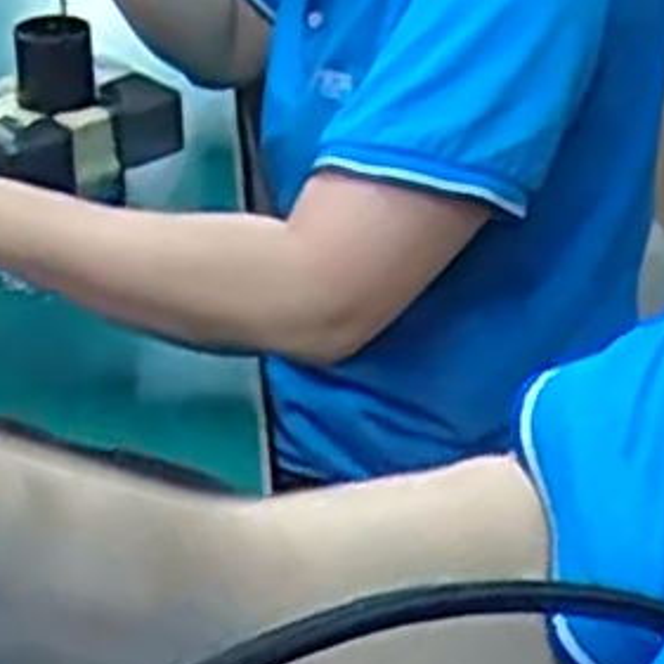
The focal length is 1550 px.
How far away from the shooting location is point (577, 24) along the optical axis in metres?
0.822

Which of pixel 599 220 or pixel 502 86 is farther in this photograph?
pixel 599 220

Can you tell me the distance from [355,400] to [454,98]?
27.1 cm

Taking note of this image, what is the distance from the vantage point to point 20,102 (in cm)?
106.5

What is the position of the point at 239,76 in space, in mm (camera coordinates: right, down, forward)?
(-75, -208, 1260)

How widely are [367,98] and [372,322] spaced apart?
4.89 inches

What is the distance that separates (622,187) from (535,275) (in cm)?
7.6

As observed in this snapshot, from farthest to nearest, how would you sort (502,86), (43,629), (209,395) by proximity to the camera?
(209,395)
(502,86)
(43,629)

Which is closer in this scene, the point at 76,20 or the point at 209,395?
the point at 209,395

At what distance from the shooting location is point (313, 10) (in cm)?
103.9

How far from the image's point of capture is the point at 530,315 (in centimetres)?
100.9

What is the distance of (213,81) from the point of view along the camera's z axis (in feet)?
4.064

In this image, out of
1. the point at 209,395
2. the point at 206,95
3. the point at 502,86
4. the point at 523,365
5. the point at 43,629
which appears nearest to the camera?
the point at 43,629

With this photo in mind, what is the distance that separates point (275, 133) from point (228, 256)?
22.4 centimetres

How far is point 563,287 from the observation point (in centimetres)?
100.9

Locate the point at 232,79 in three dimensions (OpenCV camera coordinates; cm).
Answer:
(-8.1, -20.6, 125.9)

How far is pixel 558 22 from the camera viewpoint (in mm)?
819

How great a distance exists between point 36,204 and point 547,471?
0.599 meters

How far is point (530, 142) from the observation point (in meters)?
0.844

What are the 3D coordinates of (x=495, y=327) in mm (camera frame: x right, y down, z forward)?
(103, -3, 1003)

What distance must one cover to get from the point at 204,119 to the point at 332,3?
25.3 centimetres

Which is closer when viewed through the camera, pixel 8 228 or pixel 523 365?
pixel 8 228

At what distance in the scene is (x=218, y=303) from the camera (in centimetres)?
85.1
